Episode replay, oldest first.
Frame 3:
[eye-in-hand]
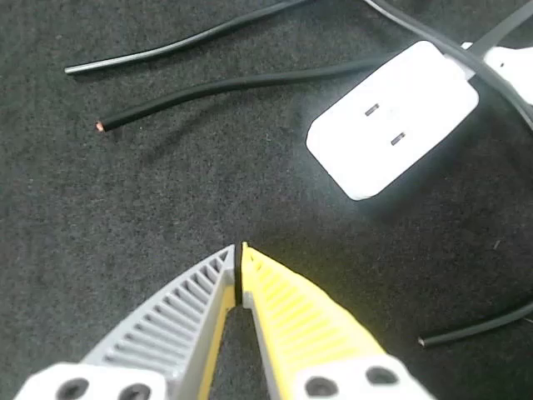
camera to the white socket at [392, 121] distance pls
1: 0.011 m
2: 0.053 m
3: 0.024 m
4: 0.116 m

4

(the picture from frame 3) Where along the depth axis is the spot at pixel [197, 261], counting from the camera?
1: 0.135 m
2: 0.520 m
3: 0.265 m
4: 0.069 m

1

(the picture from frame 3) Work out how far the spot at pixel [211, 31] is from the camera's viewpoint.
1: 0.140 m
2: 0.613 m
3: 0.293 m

1

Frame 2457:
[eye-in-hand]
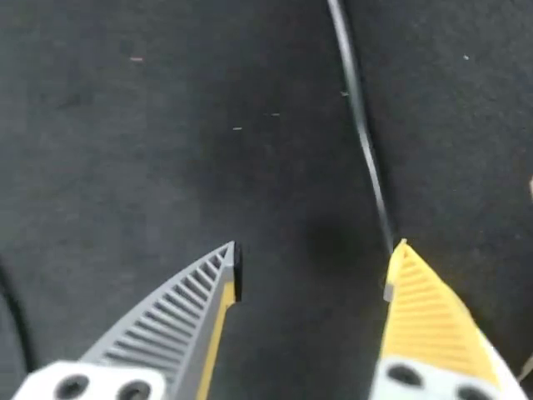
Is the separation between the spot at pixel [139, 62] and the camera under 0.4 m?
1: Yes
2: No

1

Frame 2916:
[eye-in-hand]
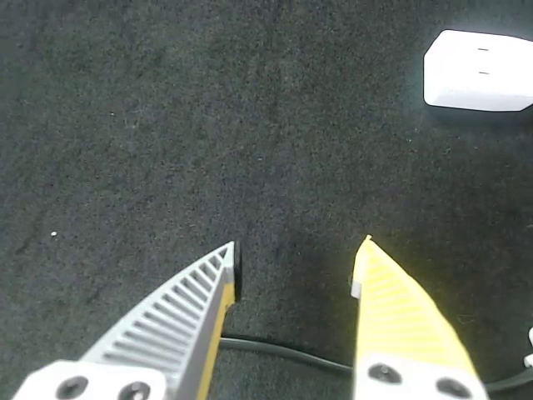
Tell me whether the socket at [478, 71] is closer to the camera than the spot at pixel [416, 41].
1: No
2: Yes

2

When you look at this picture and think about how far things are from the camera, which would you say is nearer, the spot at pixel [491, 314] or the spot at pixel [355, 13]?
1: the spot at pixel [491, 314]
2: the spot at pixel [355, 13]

1

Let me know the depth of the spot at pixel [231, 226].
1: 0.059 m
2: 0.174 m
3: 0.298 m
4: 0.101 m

2

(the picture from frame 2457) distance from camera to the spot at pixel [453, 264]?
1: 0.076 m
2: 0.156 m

2

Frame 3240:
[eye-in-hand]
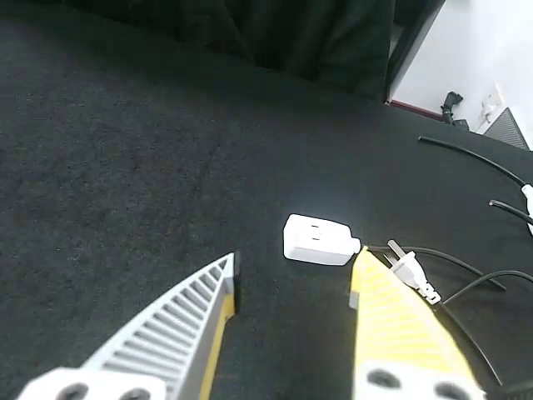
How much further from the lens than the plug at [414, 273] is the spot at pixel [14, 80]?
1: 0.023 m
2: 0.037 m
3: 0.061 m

3

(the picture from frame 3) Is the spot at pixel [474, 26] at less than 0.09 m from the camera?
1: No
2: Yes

1

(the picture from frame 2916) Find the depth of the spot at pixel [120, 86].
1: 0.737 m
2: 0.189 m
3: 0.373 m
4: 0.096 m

2

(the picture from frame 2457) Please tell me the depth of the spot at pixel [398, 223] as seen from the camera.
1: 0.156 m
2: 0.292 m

1

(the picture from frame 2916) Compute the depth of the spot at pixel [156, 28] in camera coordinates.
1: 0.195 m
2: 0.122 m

1

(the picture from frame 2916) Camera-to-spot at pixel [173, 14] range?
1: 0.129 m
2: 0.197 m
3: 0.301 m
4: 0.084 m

2

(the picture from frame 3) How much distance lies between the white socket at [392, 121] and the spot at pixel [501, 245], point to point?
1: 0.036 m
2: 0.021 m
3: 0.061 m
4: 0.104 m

3

